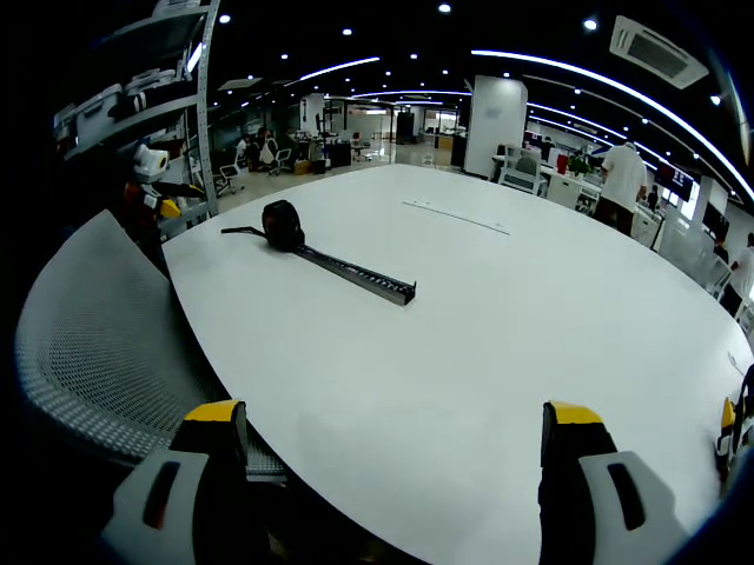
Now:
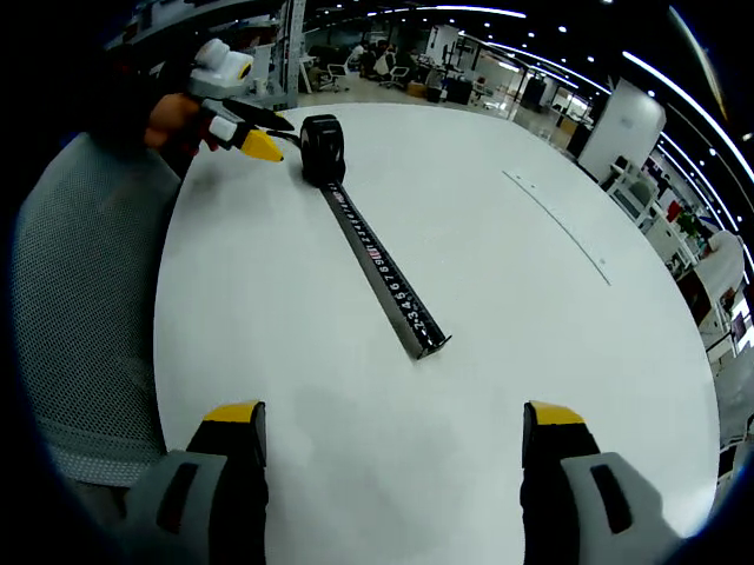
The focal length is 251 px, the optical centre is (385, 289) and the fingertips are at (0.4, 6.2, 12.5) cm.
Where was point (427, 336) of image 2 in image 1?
[405, 290]
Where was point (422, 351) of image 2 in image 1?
[404, 298]
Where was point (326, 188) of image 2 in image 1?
[298, 250]
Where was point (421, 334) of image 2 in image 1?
[401, 290]
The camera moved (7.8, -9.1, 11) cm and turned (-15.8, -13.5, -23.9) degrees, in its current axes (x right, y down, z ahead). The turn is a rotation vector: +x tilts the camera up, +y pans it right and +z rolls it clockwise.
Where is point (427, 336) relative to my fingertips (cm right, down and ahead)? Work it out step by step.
Match in image 1: (405, 290)
Lens distortion: small
With the camera's turn undone = (405, 290) rotated by (15.8, 13.5, 23.9) degrees = (480, 241)
Shift in y = 241 - 336 = -95 px
Pixels from centre = 241 - 289 = -48 px
Depth = (focal length · move down - pixels from centre · move ahead) / shift = (251 · (-9.1) - (-48) · 11) / (-95) = (-2284.1 - (-528)) / (-95) = -1756.1 / (-95) = 18.5 cm
Right of the camera = (x - centre x) · depth / focal length = (427 - 385) · 18.5 / 251 = 3.1 cm
Down from the camera = (y - centre y) · depth / focal length = (336 - 289) · 18.5 / 251 = 3.5 cm
From the fingertips = (right, down, depth) - fingertips = (3.1, 3.5, 18.5) - (0.4, 6.2, 12.5) = (2.7, -2.7, 6.0) cm
Between the fingers? no
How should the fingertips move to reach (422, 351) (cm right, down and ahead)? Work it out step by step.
Match in image 1: (404, 298)
Lens distortion: small
With the camera's turn undone = (404, 298) rotated by (15.8, 13.5, 23.9) degrees = (475, 249)
Shift in y = 249 - 351 = -102 px
Pixels from centre = 249 - 289 = -40 px
Depth = (focal length · move down - pixels from centre · move ahead) / shift = (251 · (-9.1) - (-40) · 11) / (-102) = (-2284.1 - (-440)) / (-102) = -1844.1 / (-102) = 18.1 cm
Right of the camera ≈ 2.7 cm
Down from the camera ≈ 4.6 cm
From the fingertips = (right, down, depth) - fingertips = (2.7, 4.6, 18.1) - (0.4, 6.2, 12.5) = (2.3, -1.6, 5.6) cm
Between the fingers? no
